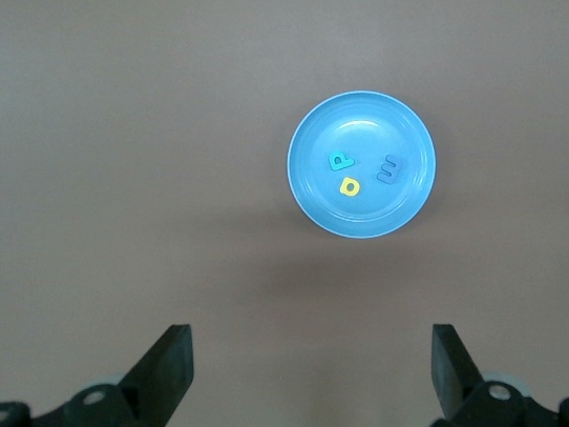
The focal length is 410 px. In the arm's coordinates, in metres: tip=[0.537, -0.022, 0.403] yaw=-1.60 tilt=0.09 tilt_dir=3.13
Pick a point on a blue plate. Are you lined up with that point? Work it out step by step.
Blue plate: pixel (360, 158)
Going straight down, the gripper lands at: (331, 173)
Error right in the image ≈ 0.040 m
Error up in the image ≈ 0.019 m
Image right, in the arm's axes = (cos(yaw), sin(yaw)) = (cos(-1.60), sin(-1.60)) = (-0.029, -1.000)
Image up, in the arm's axes = (-sin(yaw), cos(yaw)) = (1.000, -0.029)
Move = error right × image right + error up × image up = 0.040 × (-0.029, -1.000) + 0.019 × (1.000, -0.029) = (0.018, -0.041) m
New position = tip + move = (0.537, -0.022) + (0.018, -0.041) = (0.555, -0.063) m
Distance to move = √(0.018² + (-0.041)²) = 0.045 m
Lined up (within 0.02 m)? 0.045 ≥ 0.02, so no
